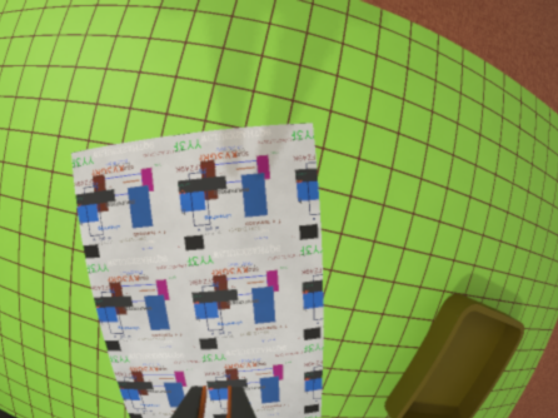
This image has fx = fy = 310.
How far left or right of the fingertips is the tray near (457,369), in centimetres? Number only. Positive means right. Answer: 26.9
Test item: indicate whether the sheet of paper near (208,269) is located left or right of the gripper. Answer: left
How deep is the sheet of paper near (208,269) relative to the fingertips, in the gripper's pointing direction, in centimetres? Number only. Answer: 12.7
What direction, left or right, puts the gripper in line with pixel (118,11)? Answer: left
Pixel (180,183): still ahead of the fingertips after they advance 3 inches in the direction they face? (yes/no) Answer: yes
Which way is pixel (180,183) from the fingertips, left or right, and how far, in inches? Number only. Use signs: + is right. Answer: -1.4
